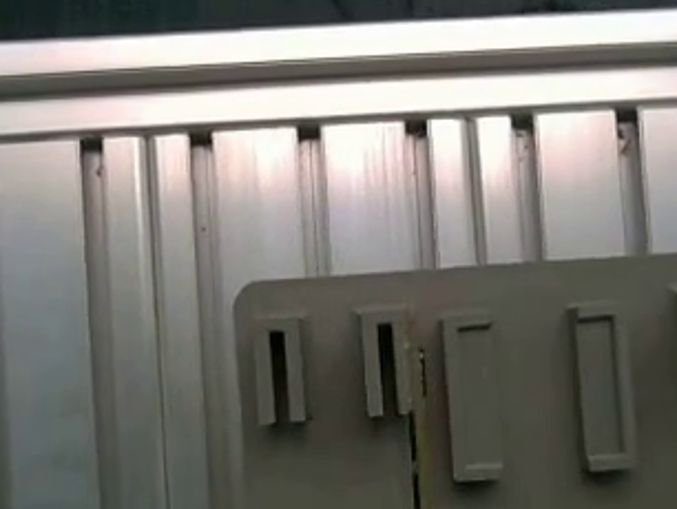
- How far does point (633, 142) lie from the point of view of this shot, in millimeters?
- 334 mm
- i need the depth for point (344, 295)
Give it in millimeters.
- 314 mm
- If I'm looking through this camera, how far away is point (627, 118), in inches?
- 13.2 in
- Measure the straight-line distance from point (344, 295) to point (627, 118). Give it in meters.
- 0.129 m
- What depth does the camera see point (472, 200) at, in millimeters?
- 327 mm
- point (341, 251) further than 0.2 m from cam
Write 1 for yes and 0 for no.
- 1
